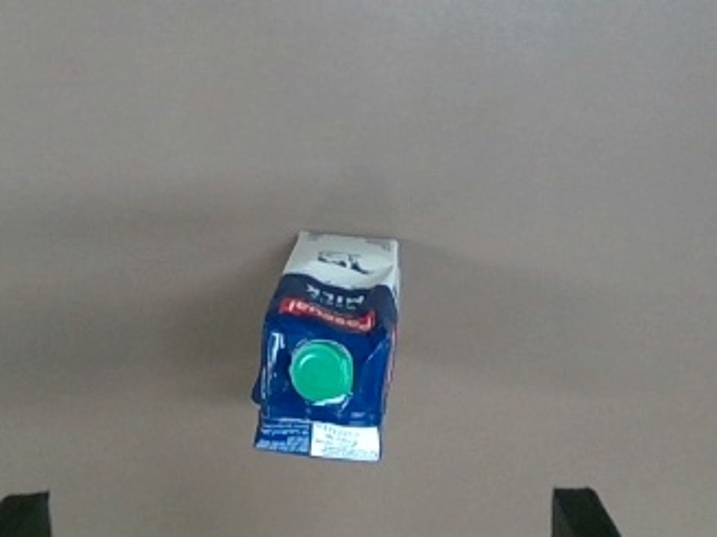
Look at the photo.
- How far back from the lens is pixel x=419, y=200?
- 63.2 cm
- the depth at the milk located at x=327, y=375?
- 46.0 cm
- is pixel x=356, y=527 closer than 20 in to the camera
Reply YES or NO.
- NO
